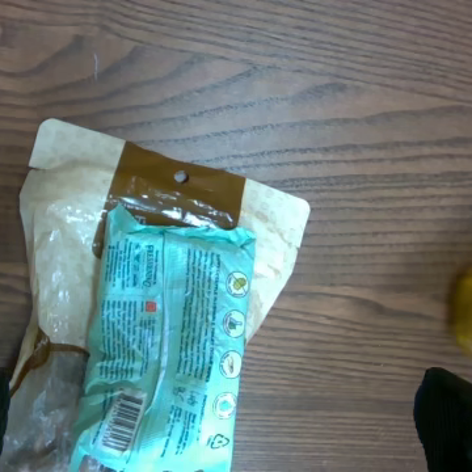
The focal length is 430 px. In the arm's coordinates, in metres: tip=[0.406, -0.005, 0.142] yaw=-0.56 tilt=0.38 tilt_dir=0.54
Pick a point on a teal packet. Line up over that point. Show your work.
Teal packet: pixel (165, 340)
Spot straight below the gripper: (163, 281)
Error right in the image ≈ 0.000 m
Error up in the image ≈ -0.028 m
Image right, in the arm's axes = (cos(yaw), sin(yaw)) = (cos(-0.56), sin(-0.56)) = (0.847, -0.531)
Image up, in the arm's axes = (-sin(yaw), cos(yaw)) = (0.531, 0.847)
Move = error right × image right + error up × image up = 0.000 × (0.847, -0.531) + (-0.028) × (0.531, 0.847) = (-0.015, -0.024) m
New position = tip + move = (0.406, -0.005) + (-0.015, -0.024) = (0.391, -0.029) m
Length of the move = √((-0.015)² + (-0.024)²) = 0.028 m
Lined up before moving (within 0.02 m)? 0.028 ≥ 0.02, so no
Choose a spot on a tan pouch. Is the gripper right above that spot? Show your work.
Tan pouch: pixel (178, 197)
Spot straight below the gripper: (163, 281)
Error right in the image ≈ 0.010 m
Error up in the image ≈ 0.038 m
Image right, in the arm's axes = (cos(yaw), sin(yaw)) = (cos(-0.56), sin(-0.56)) = (0.847, -0.531)
Image up, in the arm's axes = (-sin(yaw), cos(yaw)) = (0.531, 0.847)
Move = error right × image right + error up × image up = 0.010 × (0.847, -0.531) + 0.038 × (0.531, 0.847) = (0.029, 0.027) m
New position = tip + move = (0.406, -0.005) + (0.029, 0.027) = (0.435, 0.022) m
Length of the move = √(0.029² + 0.027²) = 0.040 m
Lined up (within 0.02 m)? 0.040 ≥ 0.02, so no
